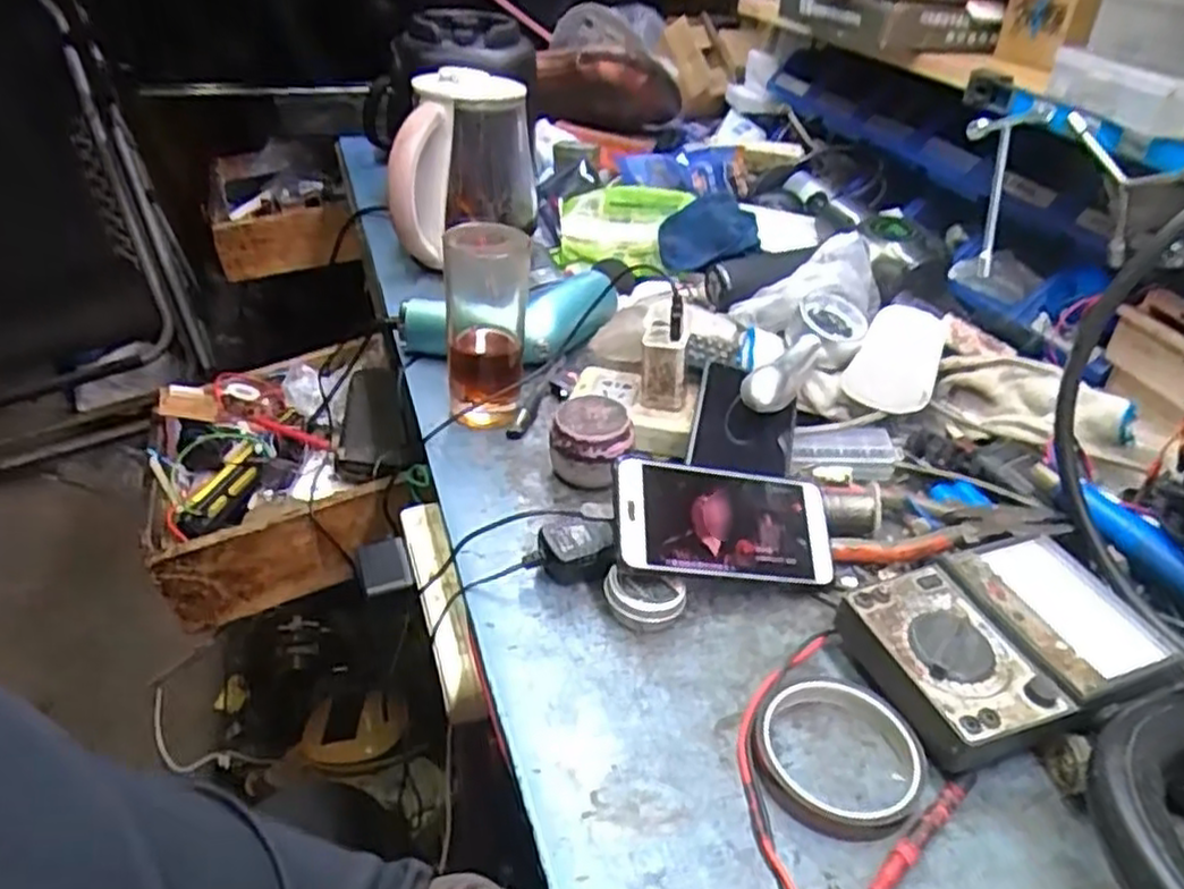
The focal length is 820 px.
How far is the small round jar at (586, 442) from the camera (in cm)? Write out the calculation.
Edge pixels: (590, 394), (590, 490)
Real size parallel to the image plane ≈ 7.3 cm
Size in the image = 490 − 394 = 96 px
Distance from the camera = focal length × real size / size in the image = 820 × 7.3 / 96 = 62.4 cm
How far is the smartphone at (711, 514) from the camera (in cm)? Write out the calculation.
Edge pixels: (615, 510), (829, 536)
Real size parallel to the image plane ≈ 14.2 cm
Size in the image = √((829 − 615)² + (536 − 510)²) = 216 px
Distance from the camera = focal length × real size / size in the image = 820 × 14.2 / 216 = 53.9 cm
